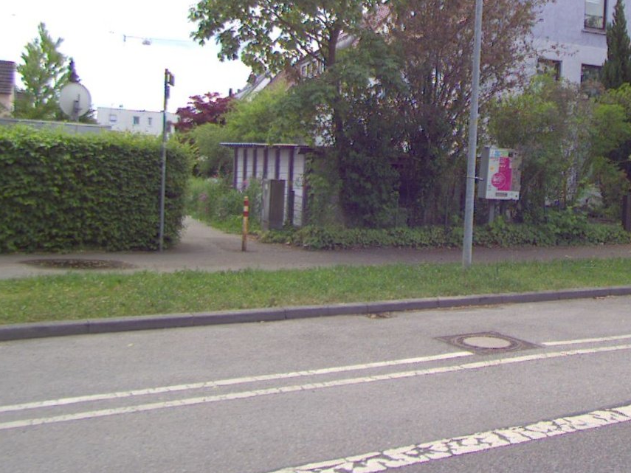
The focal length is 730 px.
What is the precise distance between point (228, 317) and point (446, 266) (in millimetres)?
3705

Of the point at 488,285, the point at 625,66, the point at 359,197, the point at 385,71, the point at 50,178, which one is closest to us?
the point at 488,285

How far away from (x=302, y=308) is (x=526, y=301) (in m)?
2.97

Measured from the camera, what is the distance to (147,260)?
1067 cm

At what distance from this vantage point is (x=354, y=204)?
1429 centimetres

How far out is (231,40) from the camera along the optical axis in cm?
1323

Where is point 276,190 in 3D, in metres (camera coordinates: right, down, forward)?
(-0.77, -0.91, 15.04)

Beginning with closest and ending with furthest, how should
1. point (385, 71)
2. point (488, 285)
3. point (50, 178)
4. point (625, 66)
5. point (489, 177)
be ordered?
point (488, 285) → point (50, 178) → point (385, 71) → point (489, 177) → point (625, 66)

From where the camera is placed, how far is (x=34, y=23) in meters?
46.1

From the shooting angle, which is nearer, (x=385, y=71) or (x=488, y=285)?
(x=488, y=285)

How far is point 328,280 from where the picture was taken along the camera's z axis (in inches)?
363

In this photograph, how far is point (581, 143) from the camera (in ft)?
55.8

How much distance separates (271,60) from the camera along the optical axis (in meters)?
14.1

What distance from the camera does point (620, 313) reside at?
8.22m

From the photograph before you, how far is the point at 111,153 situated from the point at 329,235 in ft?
13.4

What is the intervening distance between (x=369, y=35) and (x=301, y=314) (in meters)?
7.55

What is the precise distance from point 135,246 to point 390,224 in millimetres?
4916

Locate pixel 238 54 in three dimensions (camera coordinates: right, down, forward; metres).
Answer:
(-1.60, -3.67, 15.36)

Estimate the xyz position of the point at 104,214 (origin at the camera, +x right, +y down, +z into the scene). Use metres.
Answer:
(-3.30, -0.35, 11.88)

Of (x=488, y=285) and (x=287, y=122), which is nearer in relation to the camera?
(x=488, y=285)

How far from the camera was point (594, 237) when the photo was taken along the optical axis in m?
16.1

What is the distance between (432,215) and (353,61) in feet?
13.4

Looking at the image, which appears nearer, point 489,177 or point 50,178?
point 50,178
